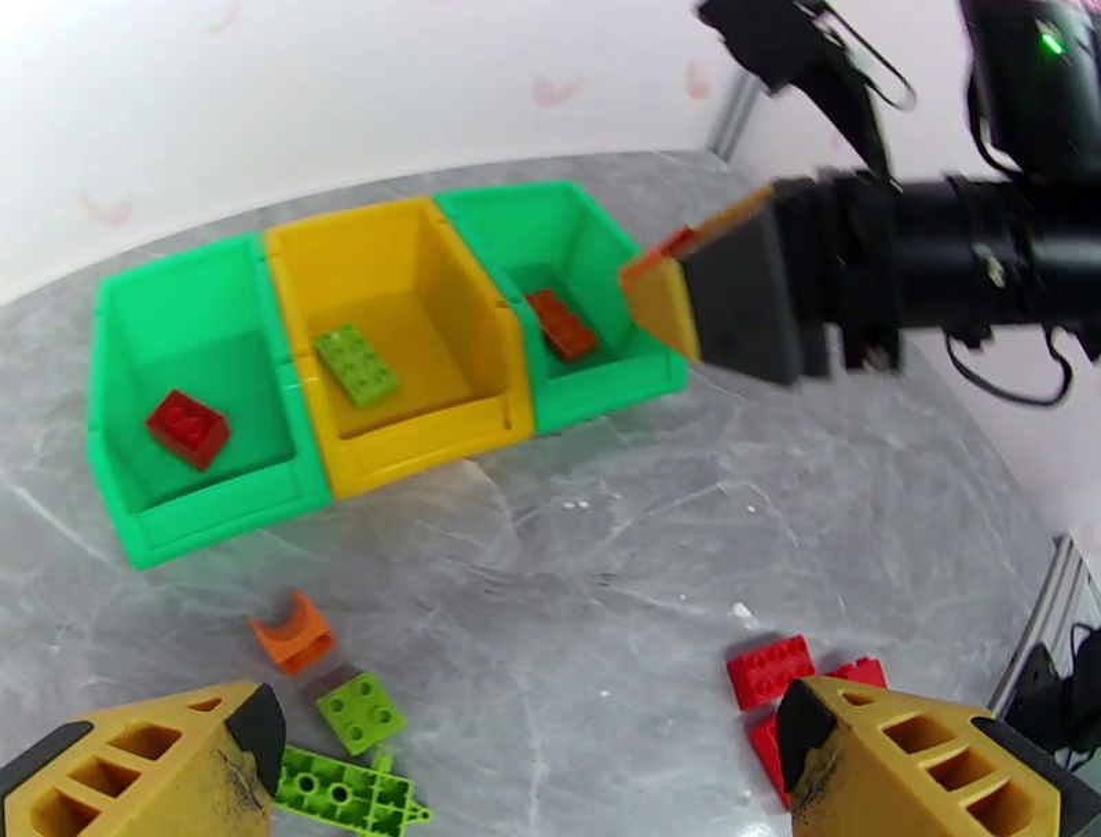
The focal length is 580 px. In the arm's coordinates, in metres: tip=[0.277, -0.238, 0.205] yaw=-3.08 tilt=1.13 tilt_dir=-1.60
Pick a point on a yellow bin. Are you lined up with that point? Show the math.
Yellow bin: pixel (387, 269)
Where the gripper would land if lowered straight down: (457, 772)
Error right in the picture ≈ -0.077 m
Error up in the picture ≈ 0.322 m
Picture right, in the arm's axes = (cos(yaw), sin(yaw)) = (cos(-3.08), sin(-3.08)) = (-0.998, -0.062)
Picture up, in the arm's axes = (-sin(yaw), cos(yaw)) = (0.062, -0.998)
Move = error right × picture right + error up × picture up = -0.077 × (-0.998, -0.062) + 0.322 × (0.062, -0.998) = (0.097, -0.317) m
Target = tip + move = (0.277, -0.238) + (0.097, -0.317) = (0.374, -0.555) m
Length of the move = √(0.097² + (-0.317)²) = 0.332 m
Lined up (within 0.02 m)? 0.332 ≥ 0.02, so no
